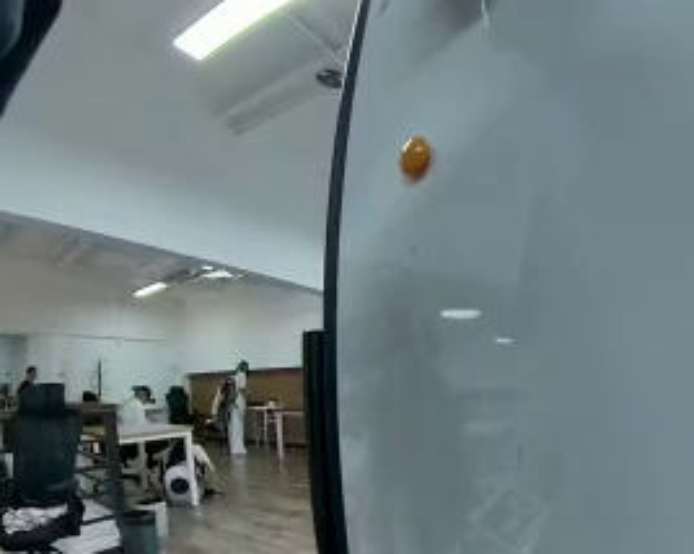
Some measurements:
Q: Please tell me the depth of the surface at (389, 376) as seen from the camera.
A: Estimated at 30.2 centimeters.
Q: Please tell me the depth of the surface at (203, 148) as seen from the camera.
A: Estimated at 370.9 centimeters.
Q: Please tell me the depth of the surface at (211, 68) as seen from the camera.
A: Estimated at 330.3 centimeters.
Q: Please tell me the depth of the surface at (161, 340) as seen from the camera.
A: Estimated at 492.8 centimeters.
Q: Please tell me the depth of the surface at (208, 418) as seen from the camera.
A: Estimated at 501.6 centimeters.
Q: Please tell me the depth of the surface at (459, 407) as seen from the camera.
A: Estimated at 23.5 centimeters.
